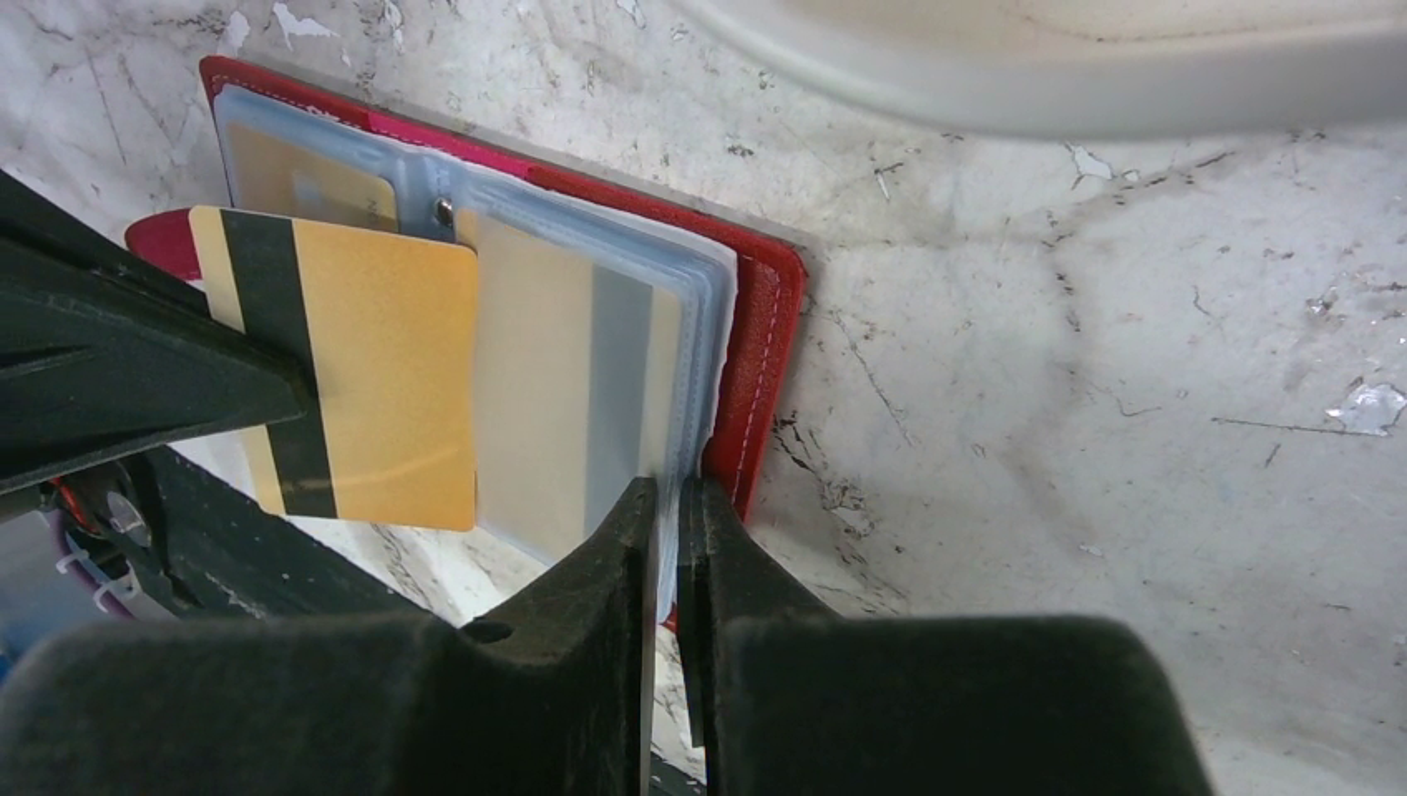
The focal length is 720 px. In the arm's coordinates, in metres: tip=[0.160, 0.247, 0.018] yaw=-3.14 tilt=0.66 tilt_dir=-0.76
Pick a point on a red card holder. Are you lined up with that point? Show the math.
Red card holder: at (158, 236)
Where the gripper would land if lowered vertically: (698, 471)
Gap right in the picture ≈ -0.154 m
Gap up in the picture ≈ 0.039 m
Picture right, in the arm's axes = (cos(yaw), sin(yaw)) = (cos(-3.14), sin(-3.14)) = (-1.000, -0.002)
Picture up, in the arm's axes = (-sin(yaw), cos(yaw)) = (0.002, -1.000)
Move = gap right · picture right + gap up · picture up = -0.154 · (-1.000, -0.002) + 0.039 · (0.002, -1.000) = (0.154, -0.039) m
Goal = tip + move = (0.160, 0.247) + (0.154, -0.039) = (0.314, 0.208) m
Distance to move = √(0.154² + (-0.039)²) = 0.159 m
Lined up (within 0.02 m)? 0.159 ≥ 0.02, so no
